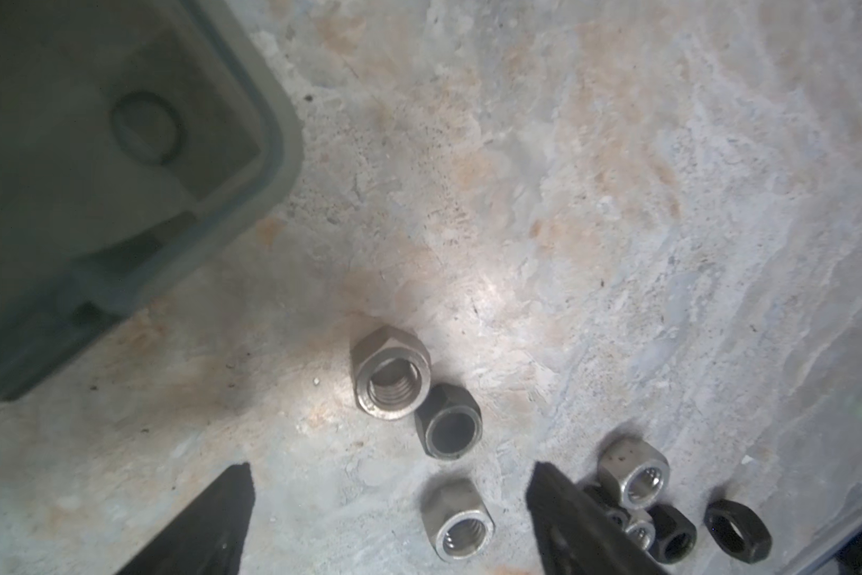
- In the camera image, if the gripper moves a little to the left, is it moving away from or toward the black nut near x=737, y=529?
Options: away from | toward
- away from
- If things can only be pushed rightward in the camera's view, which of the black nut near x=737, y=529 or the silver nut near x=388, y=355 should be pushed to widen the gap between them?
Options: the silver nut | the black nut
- the black nut
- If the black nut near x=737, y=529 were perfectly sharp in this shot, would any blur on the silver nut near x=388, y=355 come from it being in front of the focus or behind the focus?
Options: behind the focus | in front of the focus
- in front of the focus
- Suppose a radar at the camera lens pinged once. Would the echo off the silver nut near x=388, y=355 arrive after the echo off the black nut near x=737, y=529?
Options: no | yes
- no
